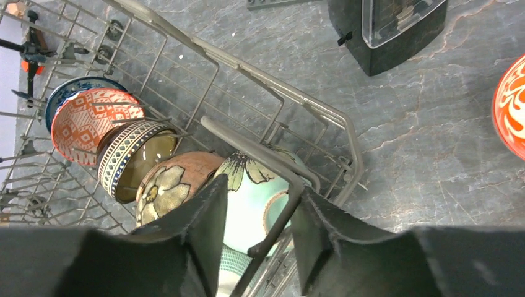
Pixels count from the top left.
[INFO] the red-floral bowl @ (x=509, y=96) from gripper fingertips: 22.3 cm
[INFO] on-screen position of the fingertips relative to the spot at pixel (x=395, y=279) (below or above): above
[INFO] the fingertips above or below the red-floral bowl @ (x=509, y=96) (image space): below
